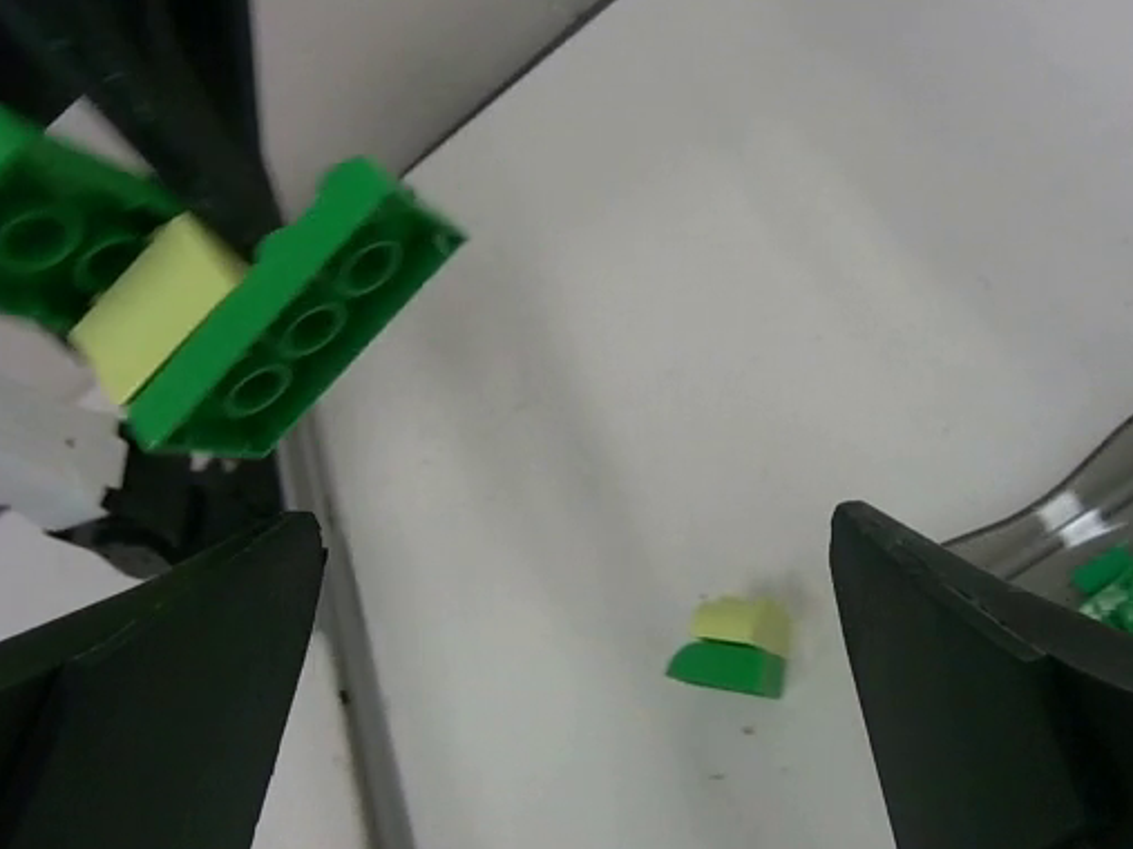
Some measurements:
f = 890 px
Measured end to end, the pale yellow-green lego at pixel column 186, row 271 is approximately three centimetres.
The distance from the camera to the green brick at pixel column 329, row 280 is sixteen centimetres.
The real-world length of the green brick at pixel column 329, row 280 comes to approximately six centimetres.
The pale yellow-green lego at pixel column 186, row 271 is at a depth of fifteen centimetres.
